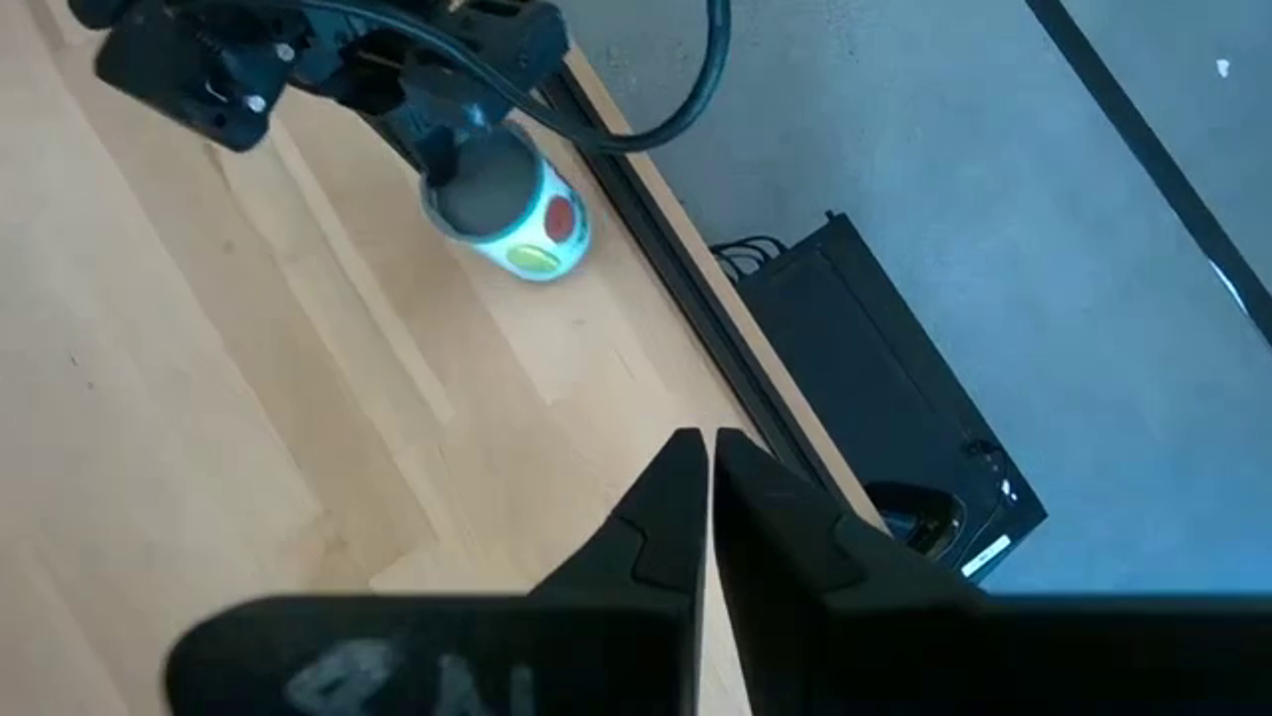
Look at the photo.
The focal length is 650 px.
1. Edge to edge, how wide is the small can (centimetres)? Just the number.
5.6
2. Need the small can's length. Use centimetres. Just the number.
8.2
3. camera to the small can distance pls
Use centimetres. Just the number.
31.7
